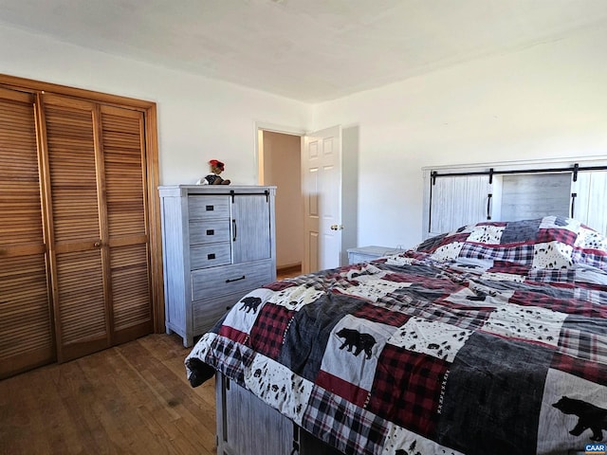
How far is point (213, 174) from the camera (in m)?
3.233
